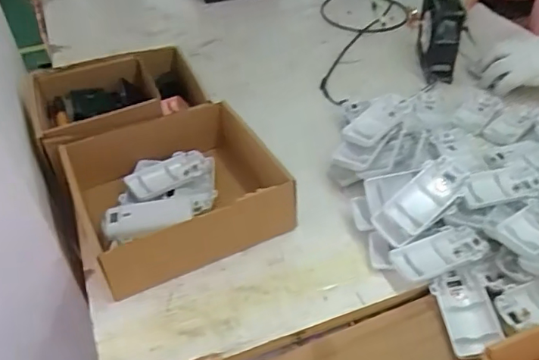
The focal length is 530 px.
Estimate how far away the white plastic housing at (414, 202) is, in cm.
56.4
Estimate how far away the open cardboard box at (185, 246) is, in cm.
57.9
